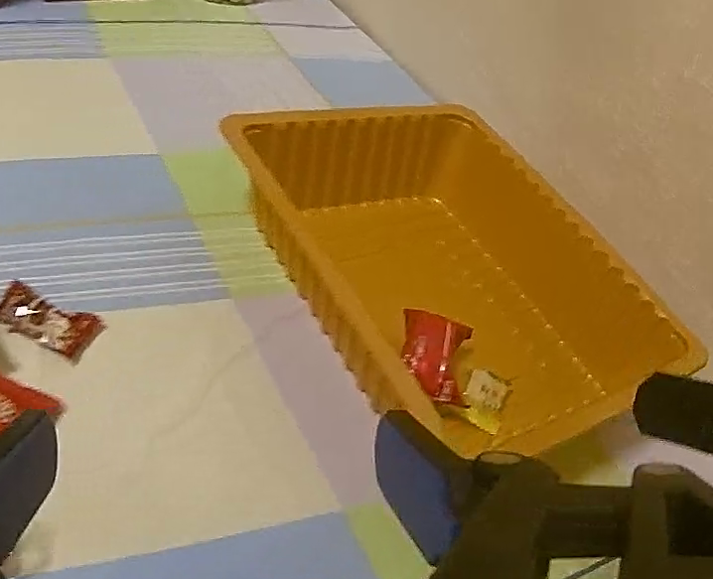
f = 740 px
Question: Checking: how far is point (491, 258) from my camera right now? Tell me briefly.
Answer: I'd say 53 cm.

Question: From this vantage point, how far off is point (682, 540)? Tell me briefly.
Answer: It's roughly 9 cm from the lens.

Question: For this photo, is point (574, 83) or point (363, 59) closer to the camera? Tell me briefly.
Answer: Closer: point (574, 83)

Question: Which one's further back, point (432, 276) or point (589, 456)? Tell me briefly.
Answer: Point (432, 276) lies farther out.

